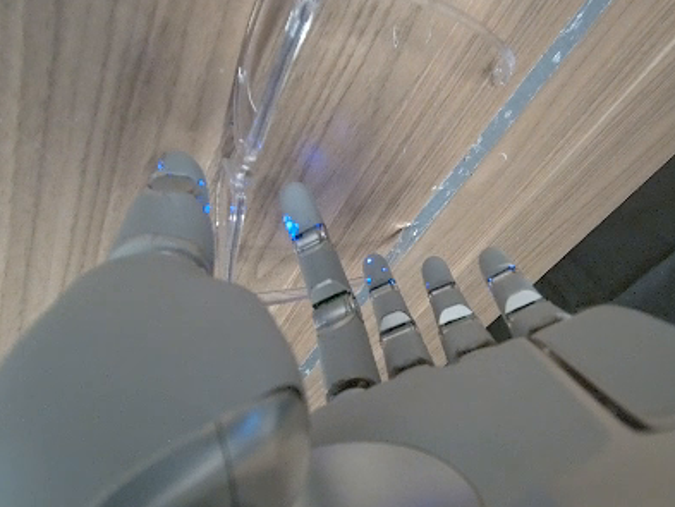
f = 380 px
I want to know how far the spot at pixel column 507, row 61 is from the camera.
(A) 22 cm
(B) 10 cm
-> (A)
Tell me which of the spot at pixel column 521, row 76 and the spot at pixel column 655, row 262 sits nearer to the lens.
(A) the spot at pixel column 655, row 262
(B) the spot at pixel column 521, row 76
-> (B)
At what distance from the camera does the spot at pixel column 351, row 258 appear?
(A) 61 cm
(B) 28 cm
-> (B)
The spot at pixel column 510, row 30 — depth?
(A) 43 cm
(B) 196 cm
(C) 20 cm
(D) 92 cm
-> (C)
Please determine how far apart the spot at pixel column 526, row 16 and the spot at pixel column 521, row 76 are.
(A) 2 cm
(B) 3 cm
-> (B)
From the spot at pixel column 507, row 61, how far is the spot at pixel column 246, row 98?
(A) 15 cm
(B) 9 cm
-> (A)
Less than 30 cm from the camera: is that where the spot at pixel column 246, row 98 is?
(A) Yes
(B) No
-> (A)
